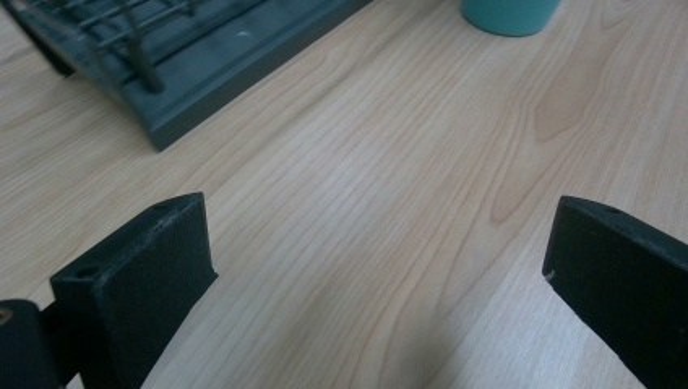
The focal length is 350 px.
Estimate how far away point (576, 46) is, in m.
0.224
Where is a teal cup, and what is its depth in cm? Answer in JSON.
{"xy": [510, 18], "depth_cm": 21.8}
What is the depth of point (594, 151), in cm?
17.5
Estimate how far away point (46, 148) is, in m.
0.173
